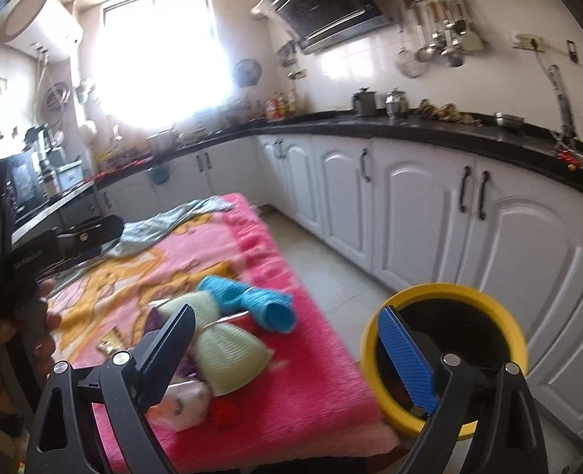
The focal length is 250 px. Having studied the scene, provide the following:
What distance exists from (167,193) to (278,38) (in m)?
1.852

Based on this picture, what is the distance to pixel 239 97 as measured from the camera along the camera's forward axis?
206.0 centimetres

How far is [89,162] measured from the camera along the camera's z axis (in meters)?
1.455

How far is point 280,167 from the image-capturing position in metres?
1.581

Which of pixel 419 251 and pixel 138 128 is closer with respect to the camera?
pixel 419 251

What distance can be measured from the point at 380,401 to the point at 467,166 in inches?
22.05

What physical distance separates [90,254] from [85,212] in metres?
1.679

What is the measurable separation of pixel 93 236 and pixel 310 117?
4.837ft

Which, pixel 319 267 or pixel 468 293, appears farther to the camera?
pixel 319 267

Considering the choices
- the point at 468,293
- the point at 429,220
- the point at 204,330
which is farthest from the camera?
the point at 429,220

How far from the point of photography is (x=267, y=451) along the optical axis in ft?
0.544

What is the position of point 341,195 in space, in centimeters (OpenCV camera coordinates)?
(22.4, -18.5, 107.0)

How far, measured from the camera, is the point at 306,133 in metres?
1.126

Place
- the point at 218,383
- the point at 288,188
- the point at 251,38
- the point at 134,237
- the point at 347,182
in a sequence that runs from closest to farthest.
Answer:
the point at 218,383, the point at 134,237, the point at 347,182, the point at 288,188, the point at 251,38

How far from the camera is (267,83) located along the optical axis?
210.4cm

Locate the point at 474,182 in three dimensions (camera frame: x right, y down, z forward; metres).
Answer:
(0.460, -0.140, 0.478)

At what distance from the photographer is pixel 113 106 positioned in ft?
5.013

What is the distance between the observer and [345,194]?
3.435ft

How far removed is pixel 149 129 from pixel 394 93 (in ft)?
6.489

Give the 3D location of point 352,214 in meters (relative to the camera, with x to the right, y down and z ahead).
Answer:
(0.267, -0.100, 1.044)

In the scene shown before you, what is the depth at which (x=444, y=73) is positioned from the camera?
0.798 m

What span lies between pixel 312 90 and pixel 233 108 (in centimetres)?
77.1

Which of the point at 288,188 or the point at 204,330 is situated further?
the point at 288,188
